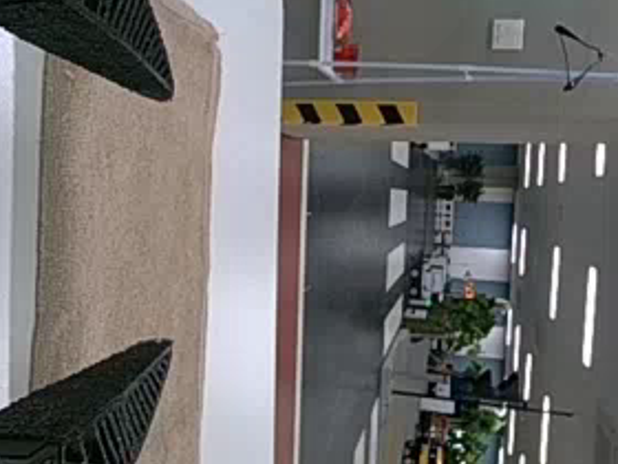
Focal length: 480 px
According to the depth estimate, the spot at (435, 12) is 1.93 meters from the camera.
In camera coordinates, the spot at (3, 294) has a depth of 0.24 meters.
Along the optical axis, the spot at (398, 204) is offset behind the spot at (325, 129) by 4.85 meters.
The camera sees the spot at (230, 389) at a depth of 0.48 meters.
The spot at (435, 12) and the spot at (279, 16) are 1.66 meters apart.
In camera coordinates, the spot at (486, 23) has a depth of 1.87 meters.
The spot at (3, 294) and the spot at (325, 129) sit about 2.15 meters from each other.
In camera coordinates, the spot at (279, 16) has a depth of 0.53 meters.
